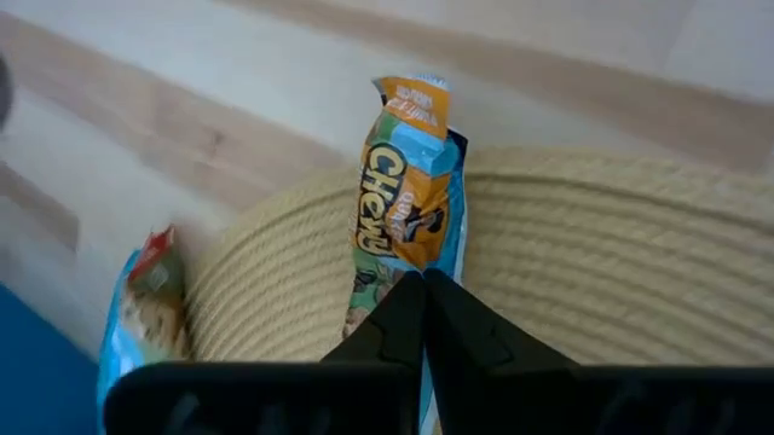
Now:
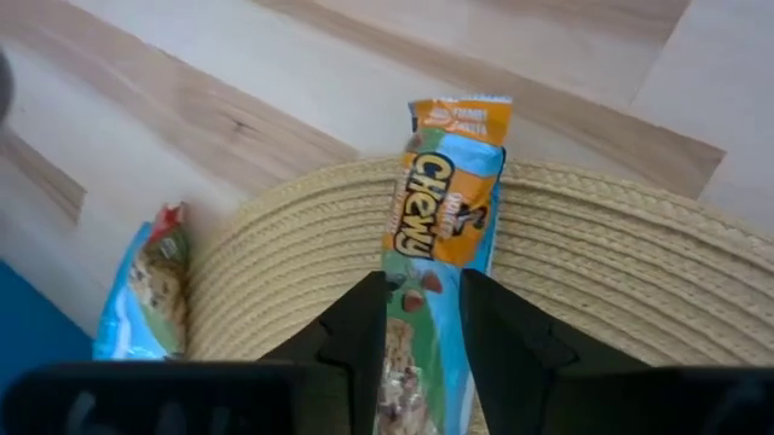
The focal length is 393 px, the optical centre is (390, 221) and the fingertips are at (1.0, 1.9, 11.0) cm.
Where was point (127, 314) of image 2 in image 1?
[124, 350]
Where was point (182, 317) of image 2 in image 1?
[183, 346]
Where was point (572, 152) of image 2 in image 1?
[578, 129]
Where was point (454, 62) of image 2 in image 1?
[444, 41]
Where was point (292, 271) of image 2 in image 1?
[289, 291]
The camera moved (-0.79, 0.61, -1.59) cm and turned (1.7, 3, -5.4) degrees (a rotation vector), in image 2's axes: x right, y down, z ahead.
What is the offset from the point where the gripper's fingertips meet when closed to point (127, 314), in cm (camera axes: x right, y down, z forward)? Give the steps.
Match in image 1: (124, 350)
Lens distortion: small
Without the rotation = (124, 350) rotated by (-1.7, -3, 5.4) degrees = (78, 340)
Parallax in x = 78 - 127 = -49 px
Pixels from centre = 78 - 390 = -312 px
Depth = (focal length * move right - pixels from centre * move ahead) / parallax = (393 * (-0.79) - (-312) * (-1.59)) / (-49) = (-310.47 - 496.08) / (-49) = -806.55 / (-49) = 16.5 cm
Right of the camera = (x - centre x) * depth / focal length = (127 - 390) * 16.5 / 393 = -11.0 cm
Down from the camera = (y - centre y) * depth / focal length = (314 - 221) * 16.5 / 393 = 3.9 cm
Offset = (right, down, depth) - fingertips = (-11.0, 3.9, 16.5) - (1.0, 1.9, 11.0) = (-12.0, 2.0, 5.5) cm
Is that point where the fingertips would close? no
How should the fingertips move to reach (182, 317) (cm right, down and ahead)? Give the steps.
Match in image 1: (183, 346)
Lens distortion: small
Without the rotation = (183, 346) rotated by (-1.7, -3, 5.4) degrees = (142, 341)
Parallax in x = 142 - 182 = -40 px
Pixels from centre = 142 - 390 = -248 px
Depth = (focal length * move right - pixels from centre * move ahead) / parallax = (393 * (-0.79) - (-248) * (-1.59)) / (-40) = (-310.47 - 394.32) / (-40) = -704.79 / (-40) = 17.6 cm
Right of the camera = (x - centre x) * depth / focal length = (182 - 390) * 17.6 / 393 = -9.3 cm
Down from the camera = (y - centre y) * depth / focal length = (317 - 221) * 17.6 / 393 = 4.3 cm
Offset = (right, down, depth) - fingertips = (-9.3, 4.3, 17.6) - (1.0, 1.9, 11.0) = (-10.3, 2.4, 6.6) cm
Is that point where the fingertips would close? no
